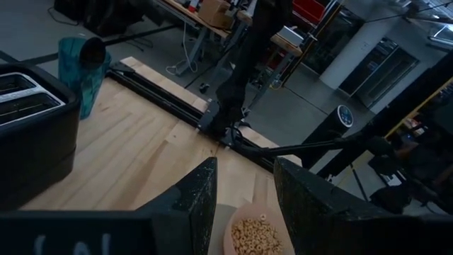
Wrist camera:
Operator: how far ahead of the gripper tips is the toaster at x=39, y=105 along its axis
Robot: Roughly 0.199 m.
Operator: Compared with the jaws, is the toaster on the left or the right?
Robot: Left.
